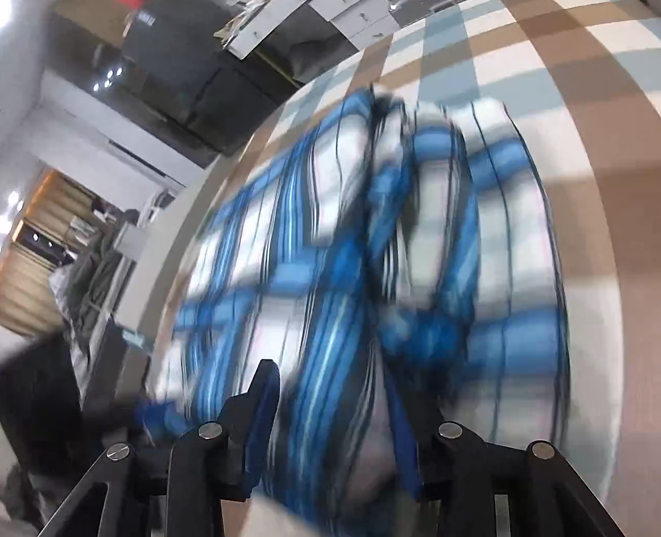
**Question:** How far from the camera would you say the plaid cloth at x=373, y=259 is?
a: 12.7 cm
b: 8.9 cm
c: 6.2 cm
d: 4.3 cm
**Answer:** a

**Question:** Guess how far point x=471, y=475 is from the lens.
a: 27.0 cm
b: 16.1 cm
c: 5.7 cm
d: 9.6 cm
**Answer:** c

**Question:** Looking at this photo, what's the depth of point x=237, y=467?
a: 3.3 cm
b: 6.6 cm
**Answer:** b

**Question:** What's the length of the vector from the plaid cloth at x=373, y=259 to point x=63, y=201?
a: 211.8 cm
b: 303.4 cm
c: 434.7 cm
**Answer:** c

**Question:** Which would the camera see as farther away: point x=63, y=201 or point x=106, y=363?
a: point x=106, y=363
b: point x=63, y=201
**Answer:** b

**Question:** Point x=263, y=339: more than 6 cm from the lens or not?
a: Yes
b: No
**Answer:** a

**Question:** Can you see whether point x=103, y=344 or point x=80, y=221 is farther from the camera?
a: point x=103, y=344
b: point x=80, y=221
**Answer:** b

